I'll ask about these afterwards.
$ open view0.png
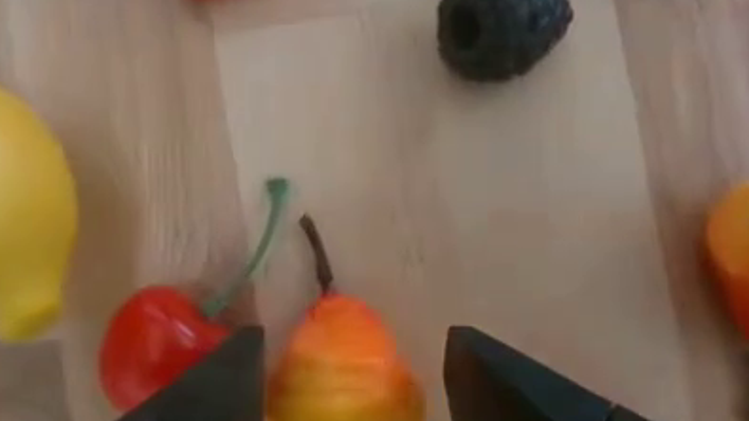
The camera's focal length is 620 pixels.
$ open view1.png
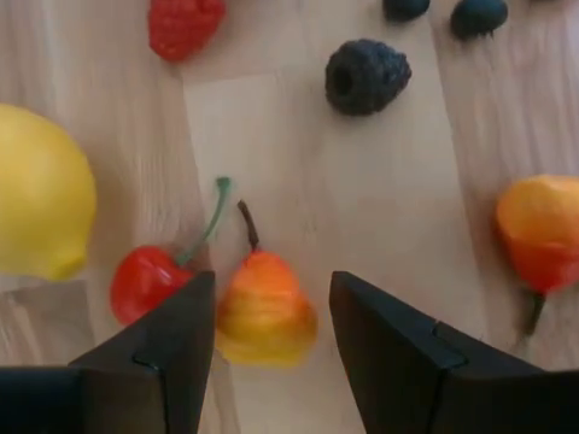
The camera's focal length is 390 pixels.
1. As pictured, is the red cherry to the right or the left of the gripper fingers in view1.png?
left
